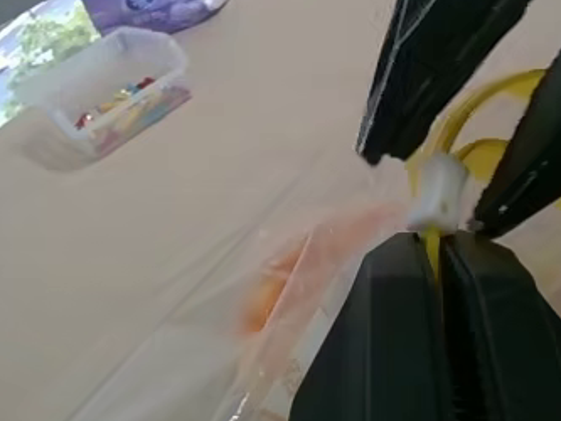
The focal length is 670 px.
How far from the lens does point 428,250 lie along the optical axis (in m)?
0.089

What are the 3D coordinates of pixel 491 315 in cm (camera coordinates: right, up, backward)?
(2.2, -1.1, -6.9)

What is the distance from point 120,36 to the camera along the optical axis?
54.2 centimetres

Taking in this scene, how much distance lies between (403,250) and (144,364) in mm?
187

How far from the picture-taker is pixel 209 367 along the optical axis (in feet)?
0.792

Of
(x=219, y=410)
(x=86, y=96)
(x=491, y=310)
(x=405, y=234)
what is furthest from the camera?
(x=86, y=96)

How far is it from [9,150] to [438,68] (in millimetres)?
460

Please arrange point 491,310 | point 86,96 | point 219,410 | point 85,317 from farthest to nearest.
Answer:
point 86,96
point 85,317
point 219,410
point 491,310

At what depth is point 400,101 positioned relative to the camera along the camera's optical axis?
0.331 feet

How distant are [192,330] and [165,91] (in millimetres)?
239

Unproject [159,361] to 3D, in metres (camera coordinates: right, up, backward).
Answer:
(-0.044, -0.056, -0.254)

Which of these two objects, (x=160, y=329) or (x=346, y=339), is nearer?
(x=346, y=339)

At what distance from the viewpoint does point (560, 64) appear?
0.347ft

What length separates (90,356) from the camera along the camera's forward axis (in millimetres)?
275

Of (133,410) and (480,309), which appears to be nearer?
(480,309)

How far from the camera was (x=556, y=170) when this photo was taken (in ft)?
0.316

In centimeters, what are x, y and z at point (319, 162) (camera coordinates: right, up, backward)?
(2.0, 2.4, -33.2)

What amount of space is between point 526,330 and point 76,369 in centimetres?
23.4

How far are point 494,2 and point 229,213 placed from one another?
0.791 feet

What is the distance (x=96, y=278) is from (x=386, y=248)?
0.253 meters

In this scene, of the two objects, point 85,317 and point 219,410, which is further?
point 85,317

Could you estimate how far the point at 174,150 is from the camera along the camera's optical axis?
1.339 ft

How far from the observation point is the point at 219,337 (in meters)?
0.253
